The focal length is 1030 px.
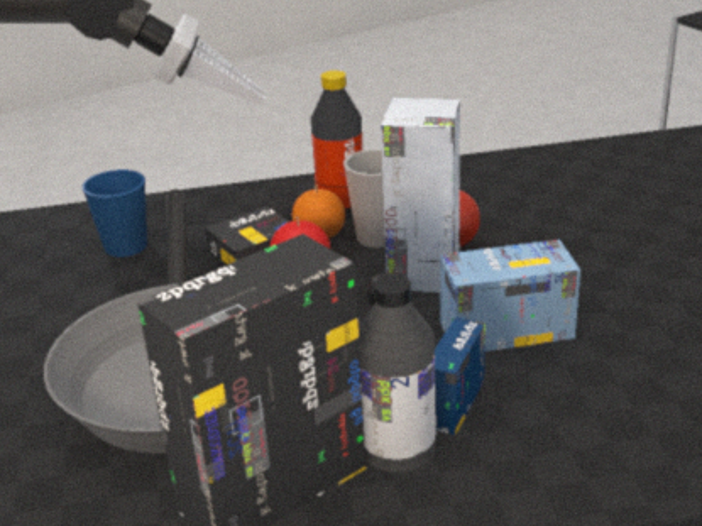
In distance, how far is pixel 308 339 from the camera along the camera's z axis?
0.774 meters

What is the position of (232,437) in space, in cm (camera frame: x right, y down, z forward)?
(-8.8, 13.0, 76.2)

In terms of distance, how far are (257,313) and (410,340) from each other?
5.66 inches

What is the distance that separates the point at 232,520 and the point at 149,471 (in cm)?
12.8

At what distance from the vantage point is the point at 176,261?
3.615ft

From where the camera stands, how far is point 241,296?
0.741 meters

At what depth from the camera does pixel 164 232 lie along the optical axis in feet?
4.161

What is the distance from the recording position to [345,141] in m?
1.224

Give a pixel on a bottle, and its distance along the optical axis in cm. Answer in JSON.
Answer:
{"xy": [396, 379], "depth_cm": 82.3}

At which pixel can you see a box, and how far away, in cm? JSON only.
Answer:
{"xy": [257, 386], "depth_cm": 75.9}

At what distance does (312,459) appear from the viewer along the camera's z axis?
2.718 feet

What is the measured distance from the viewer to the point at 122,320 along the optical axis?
105.2 centimetres

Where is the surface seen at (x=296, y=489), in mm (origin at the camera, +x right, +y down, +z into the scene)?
(-44, 185, 831)

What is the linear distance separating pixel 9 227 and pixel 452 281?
0.614 meters

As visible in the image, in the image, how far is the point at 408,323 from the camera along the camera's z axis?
2.680ft
